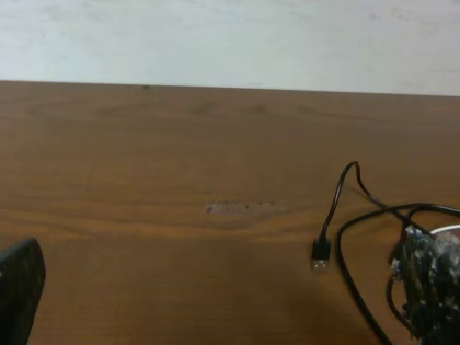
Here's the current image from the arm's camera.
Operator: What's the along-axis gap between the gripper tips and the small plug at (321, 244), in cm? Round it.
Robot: About 18 centimeters.
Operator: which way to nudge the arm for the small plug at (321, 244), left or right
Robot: Right.
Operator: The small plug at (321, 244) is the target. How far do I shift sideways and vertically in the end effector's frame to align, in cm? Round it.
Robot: 10 centimeters to the right, 14 centimeters down.
